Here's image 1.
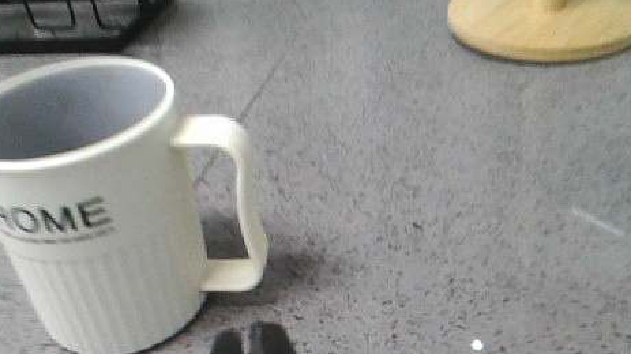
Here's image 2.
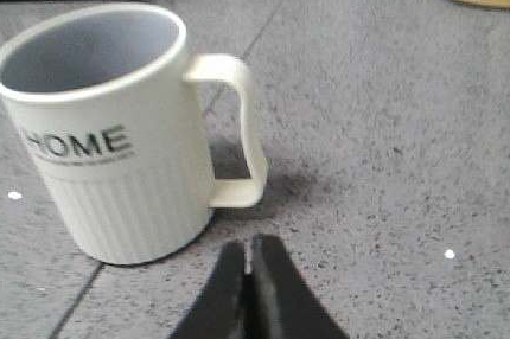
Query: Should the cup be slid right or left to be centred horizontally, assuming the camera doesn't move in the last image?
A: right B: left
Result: A
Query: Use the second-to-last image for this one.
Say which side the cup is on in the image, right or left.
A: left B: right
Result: A
